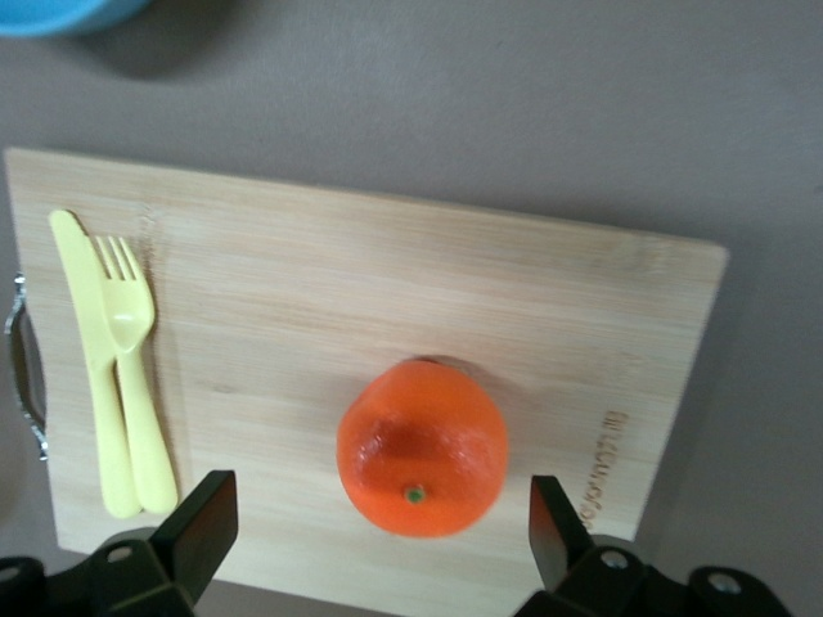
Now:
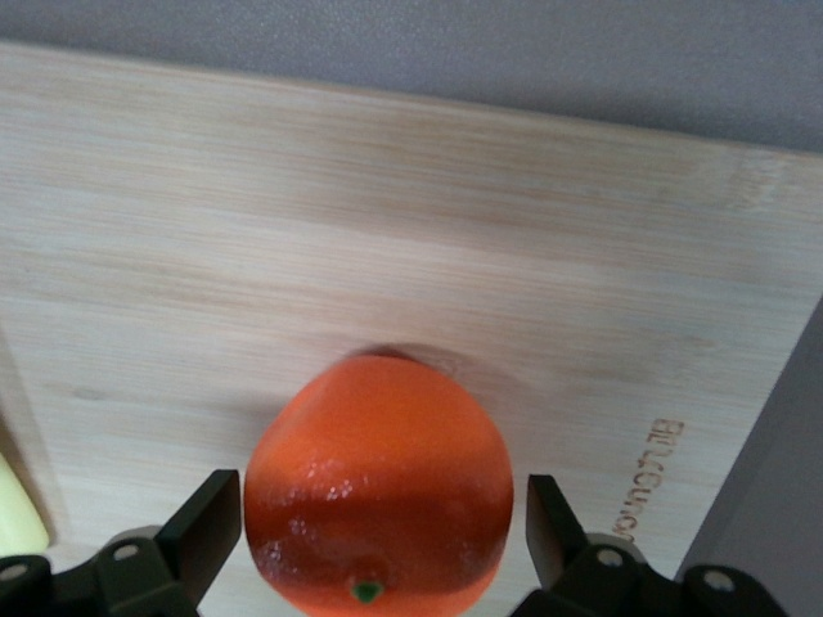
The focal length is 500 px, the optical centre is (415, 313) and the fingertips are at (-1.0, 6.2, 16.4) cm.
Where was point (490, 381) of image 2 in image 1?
[493, 382]
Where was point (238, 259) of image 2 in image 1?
[334, 299]
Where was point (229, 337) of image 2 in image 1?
[323, 350]
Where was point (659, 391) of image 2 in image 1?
[606, 390]
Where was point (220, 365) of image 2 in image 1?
[315, 369]
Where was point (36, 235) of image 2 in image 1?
[210, 283]
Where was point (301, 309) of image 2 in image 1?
[372, 331]
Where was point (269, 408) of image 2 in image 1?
[345, 399]
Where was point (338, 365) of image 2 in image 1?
[397, 366]
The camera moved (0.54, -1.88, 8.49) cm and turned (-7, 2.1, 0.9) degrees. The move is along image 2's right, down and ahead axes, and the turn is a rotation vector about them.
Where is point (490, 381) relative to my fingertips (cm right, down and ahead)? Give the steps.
Same point in image 1: (493, 382)
Lens distortion: small
Corrected for the turn = (493, 382) rotated by (7, -2.1, -0.9) degrees = (474, 319)
Shift in y = 319 - 381 = -62 px
Pixels from centre = 319 - 313 = 6 px
Depth = (focal length * move down - pixels from centre * move ahead) / shift = (500 * (-1.88) - 6 * 8.49) / (-62) = (-940 - 50.94) / (-62) = -990.94 / (-62) = 16.0 cm
Right of the camera = (x - centre x) * depth / focal length = (490 - 415) * 16.0 / 500 = 2.4 cm
Down from the camera = (y - centre y) * depth / focal length = (381 - 313) * 16.0 / 500 = 2.2 cm
Offset = (right, down, depth) - fingertips = (2.4, 2.2, 16.0) - (-1.0, 6.2, 16.4) = (3.4, -4.0, -0.4) cm
Between the fingers? no
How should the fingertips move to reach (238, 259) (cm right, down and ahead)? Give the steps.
Same point in image 1: (334, 299)
Lens distortion: small
Corrected for the turn = (334, 299) rotated by (7, -2.1, -0.9) degrees = (313, 238)
Shift in x = 313 - 238 = 75 px
Pixels from centre = 313 - 415 = -102 px
Depth = (focal length * move right - pixels from centre * move ahead) / shift = (500 * 0.54 - (-102) * 8.49) / 75 = (270 - (-865.98)) / 75 = 1135.98 / 75 = 15.1 cm
Right of the camera = (x - centre x) * depth / focal length = (238 - 415) * 15.1 / 500 = -5.3 cm
Down from the camera = (y - centre y) * depth / focal length = (259 - 313) * 15.1 / 500 = -1.6 cm
Offset = (right, down, depth) - fingertips = (-5.3, -1.6, 15.1) - (-1.0, 6.2, 16.4) = (-4.3, -7.8, -1.3) cm
Between the fingers? no
